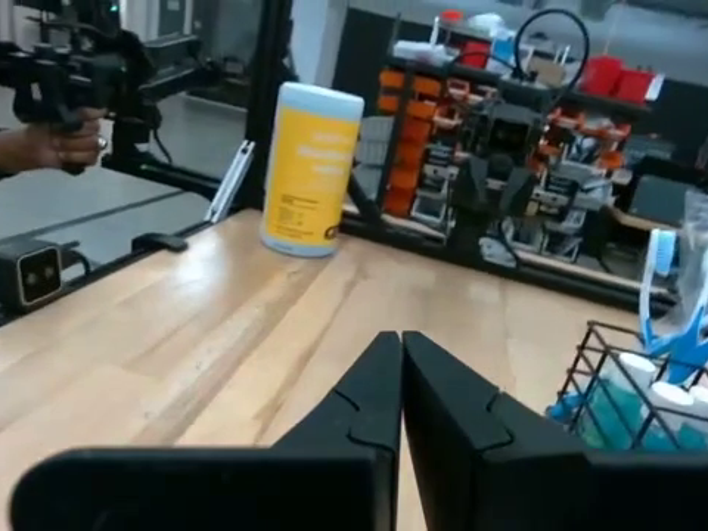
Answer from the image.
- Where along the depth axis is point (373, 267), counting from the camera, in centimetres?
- It's about 65.7 centimetres away.
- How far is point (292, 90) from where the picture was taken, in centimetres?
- That's 57.5 centimetres.
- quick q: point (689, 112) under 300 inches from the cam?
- Yep
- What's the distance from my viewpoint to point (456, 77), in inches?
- It's 99.7 inches away.
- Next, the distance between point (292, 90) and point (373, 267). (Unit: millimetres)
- About 251 millimetres apart.
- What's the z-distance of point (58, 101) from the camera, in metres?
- Roughly 0.616 metres.
